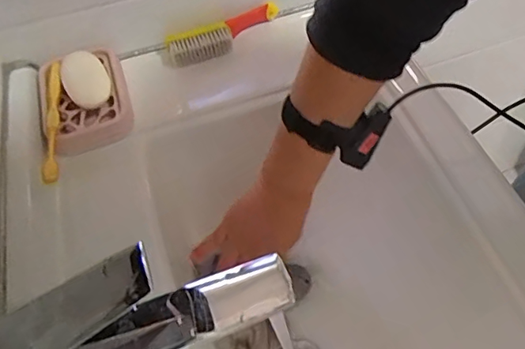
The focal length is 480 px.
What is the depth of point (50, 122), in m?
0.52
